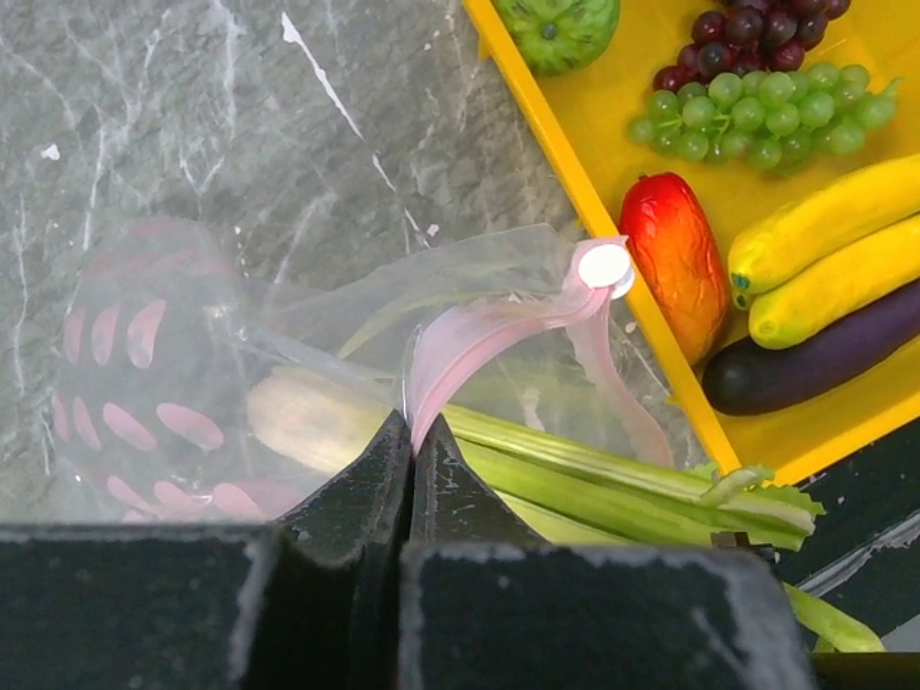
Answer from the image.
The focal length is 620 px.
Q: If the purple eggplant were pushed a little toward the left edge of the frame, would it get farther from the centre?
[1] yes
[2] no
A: 2
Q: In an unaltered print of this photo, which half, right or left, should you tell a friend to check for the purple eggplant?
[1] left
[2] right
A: 2
